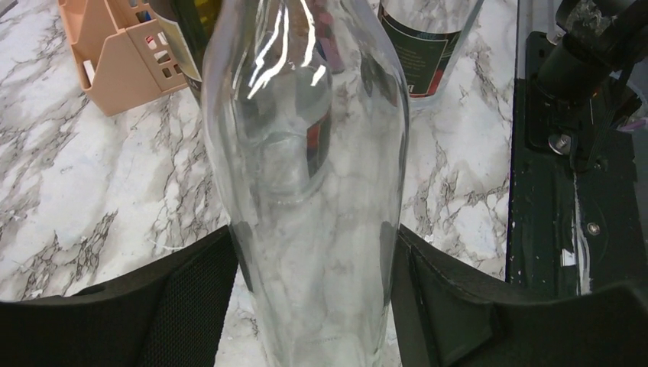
During a right-to-left gripper sweep in the camera's view, is the dark label @ <424, 49> reached after or before the gripper's present spot? before
If the image is given a quarter turn clockwise, would the wine bottle @ <185, 17> end up above or below the dark label @ <424, 49>? above
For a grab at the centre of this view, which way would the grab be too far relative to the wine bottle @ <185, 17>, left or right? right
